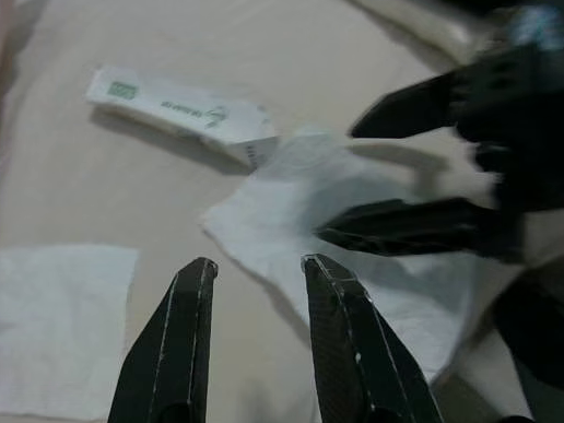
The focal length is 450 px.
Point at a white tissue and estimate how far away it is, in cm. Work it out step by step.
Pixel: (36, 347)
Endpoints: (18, 413), (43, 247)
Apparent size = √((43 − 18)² + (413 − 247)²) = 168 px
True size ≈ 9.8 cm
Distance from the camera = focal length × true size ÷ apparent size = 450 × 9.8 ÷ 168 = 26.2 cm
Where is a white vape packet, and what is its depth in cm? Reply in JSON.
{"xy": [235, 128], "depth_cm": 27.9}
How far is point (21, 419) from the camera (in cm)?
22.9
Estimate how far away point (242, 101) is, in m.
0.287
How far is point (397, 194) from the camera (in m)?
0.251
